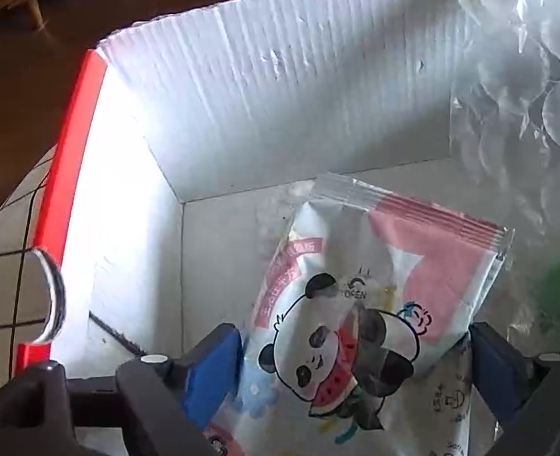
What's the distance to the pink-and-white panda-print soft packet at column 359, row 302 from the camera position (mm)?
143 mm
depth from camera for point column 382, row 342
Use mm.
135 mm
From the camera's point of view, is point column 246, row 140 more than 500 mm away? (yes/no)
no
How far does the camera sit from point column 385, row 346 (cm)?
13.4 cm
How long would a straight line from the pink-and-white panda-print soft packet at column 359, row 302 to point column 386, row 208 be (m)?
0.033 m
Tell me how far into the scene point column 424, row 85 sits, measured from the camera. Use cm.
20.6 cm
